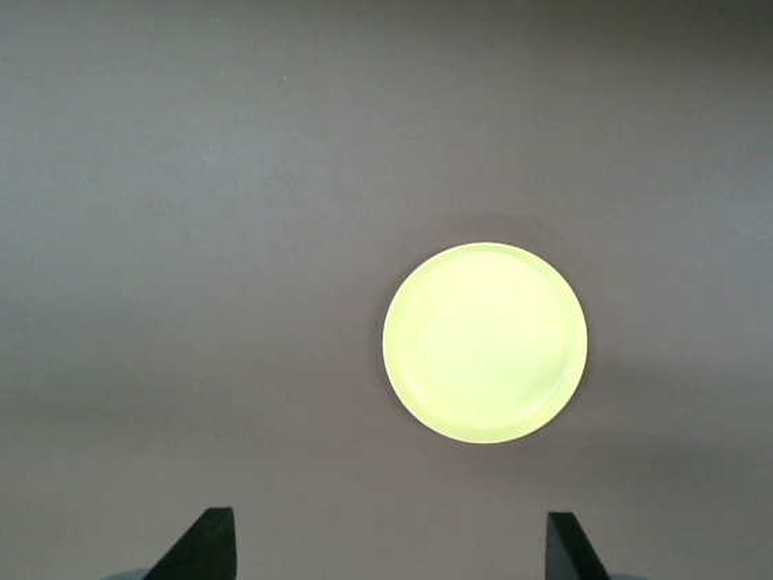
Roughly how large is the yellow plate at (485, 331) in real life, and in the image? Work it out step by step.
Actual size ≈ 18.5 cm
Edges: (383, 342), (586, 342)
Apparent size = 586 - 383 = 203 px
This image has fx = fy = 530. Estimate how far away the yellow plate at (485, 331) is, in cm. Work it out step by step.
Depth = focal length * actual size / apparent size = 530 * 18.5 / 203 = 48.3 cm
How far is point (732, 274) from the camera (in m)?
0.479
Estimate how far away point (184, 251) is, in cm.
50.5
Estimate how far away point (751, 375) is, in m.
0.488
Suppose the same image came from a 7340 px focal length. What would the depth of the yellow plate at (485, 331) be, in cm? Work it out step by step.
Depth = focal length * actual size / apparent size = 7340 * 18.5 / 203 = 668.9 cm
